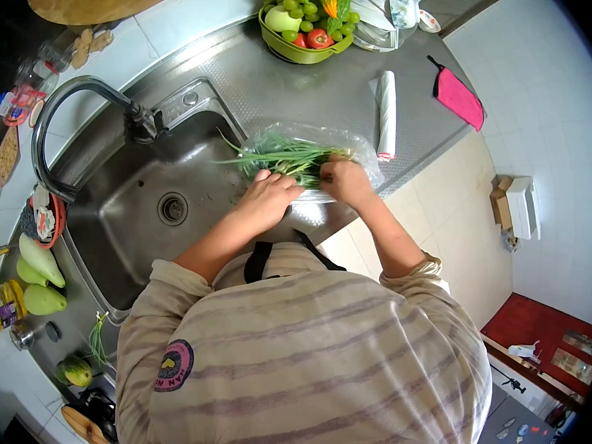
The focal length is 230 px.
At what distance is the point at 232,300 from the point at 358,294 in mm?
138

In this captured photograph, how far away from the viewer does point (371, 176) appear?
45.8cm

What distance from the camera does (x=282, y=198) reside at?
368mm

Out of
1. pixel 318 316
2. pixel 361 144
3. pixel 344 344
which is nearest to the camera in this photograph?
pixel 344 344

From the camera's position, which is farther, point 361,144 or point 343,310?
point 361,144

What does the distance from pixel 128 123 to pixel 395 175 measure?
0.654 metres

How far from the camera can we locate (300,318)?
21.3 centimetres

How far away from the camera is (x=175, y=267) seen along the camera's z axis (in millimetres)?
276

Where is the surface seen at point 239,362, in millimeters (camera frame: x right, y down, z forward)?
(-48, 125, 171)

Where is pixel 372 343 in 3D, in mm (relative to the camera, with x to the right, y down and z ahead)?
(73, 113, 185)

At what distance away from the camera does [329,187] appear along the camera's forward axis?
44.0cm

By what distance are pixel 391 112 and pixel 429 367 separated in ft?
1.818

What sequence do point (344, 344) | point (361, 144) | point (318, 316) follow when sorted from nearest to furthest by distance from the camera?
point (344, 344) < point (318, 316) < point (361, 144)

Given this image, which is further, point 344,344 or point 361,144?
point 361,144

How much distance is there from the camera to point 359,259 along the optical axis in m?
1.177

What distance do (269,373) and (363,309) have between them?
0.113m

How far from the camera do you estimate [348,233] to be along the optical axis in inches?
54.22

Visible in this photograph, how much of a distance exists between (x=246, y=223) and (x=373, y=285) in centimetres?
19.8

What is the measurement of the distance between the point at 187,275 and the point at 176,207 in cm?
52.6

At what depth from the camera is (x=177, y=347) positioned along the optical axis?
0.183 meters

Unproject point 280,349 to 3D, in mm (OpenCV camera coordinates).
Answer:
(-13, 117, 185)

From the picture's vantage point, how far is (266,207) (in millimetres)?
351
